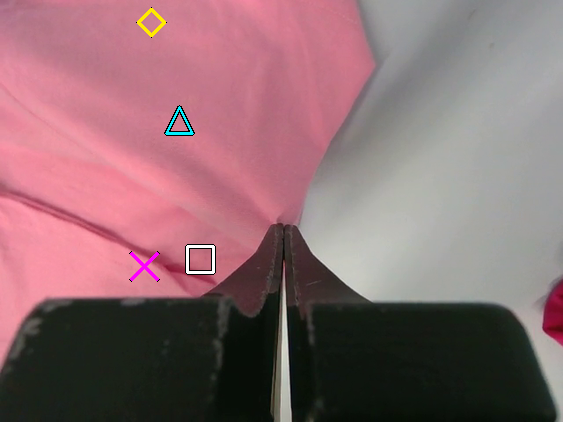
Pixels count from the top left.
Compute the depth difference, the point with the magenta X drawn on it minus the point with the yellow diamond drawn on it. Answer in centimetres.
5.7 cm
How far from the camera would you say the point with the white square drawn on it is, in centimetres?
25.4 cm
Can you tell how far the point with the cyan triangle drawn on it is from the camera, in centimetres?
21.9 cm
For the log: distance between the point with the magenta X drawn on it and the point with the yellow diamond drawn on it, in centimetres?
16.5 cm
